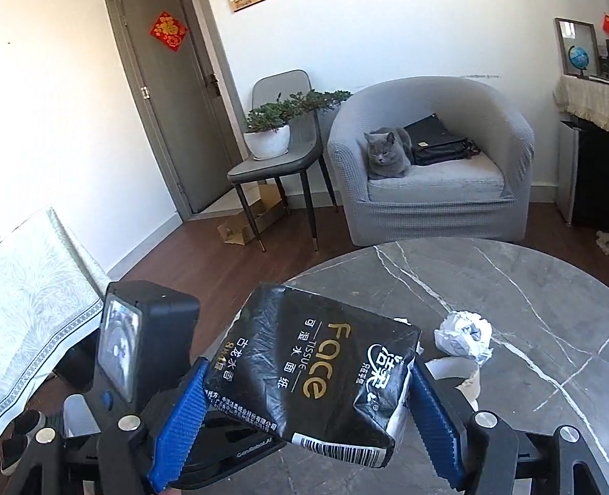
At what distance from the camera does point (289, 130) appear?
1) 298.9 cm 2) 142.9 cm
2)

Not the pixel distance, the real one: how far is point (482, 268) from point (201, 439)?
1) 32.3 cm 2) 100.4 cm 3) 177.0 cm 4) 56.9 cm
1)

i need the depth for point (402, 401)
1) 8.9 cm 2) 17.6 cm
1)

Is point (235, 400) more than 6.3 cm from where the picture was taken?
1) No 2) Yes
2)

